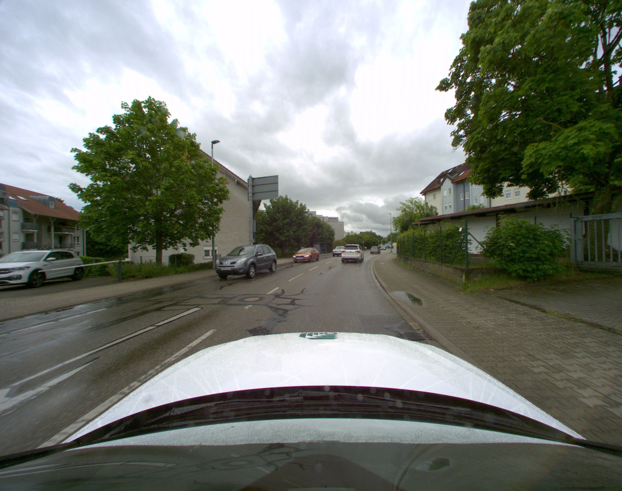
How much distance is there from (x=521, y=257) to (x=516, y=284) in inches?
31.6

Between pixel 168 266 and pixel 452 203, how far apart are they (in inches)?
1894

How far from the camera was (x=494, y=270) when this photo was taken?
24.8 ft

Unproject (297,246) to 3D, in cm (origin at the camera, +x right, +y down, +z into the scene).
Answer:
(-261, 33, 3411)

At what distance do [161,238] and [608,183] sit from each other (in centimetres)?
1924

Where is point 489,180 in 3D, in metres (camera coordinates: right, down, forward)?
(7.10, -2.58, 9.48)

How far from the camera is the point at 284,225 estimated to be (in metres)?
32.3

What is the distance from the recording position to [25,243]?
33017 mm

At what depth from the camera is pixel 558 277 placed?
267 inches

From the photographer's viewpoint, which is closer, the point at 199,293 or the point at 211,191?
the point at 199,293

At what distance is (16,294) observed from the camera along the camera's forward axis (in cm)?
796

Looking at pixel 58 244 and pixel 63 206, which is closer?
pixel 58 244

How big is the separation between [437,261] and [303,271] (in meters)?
7.27

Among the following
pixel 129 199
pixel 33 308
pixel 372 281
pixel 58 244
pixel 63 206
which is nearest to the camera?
pixel 33 308

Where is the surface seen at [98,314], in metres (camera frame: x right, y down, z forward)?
(-5.07, 1.63, 5.43)

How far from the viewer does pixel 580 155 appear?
4710 millimetres

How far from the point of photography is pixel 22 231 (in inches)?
1292

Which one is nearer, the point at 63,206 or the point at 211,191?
the point at 211,191

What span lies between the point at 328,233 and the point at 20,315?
1761 inches

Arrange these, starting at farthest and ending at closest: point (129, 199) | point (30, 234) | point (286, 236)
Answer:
point (30, 234) → point (286, 236) → point (129, 199)

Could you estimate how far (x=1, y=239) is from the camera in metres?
30.2

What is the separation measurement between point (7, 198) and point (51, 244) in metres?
9.58

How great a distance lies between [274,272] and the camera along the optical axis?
14.0m
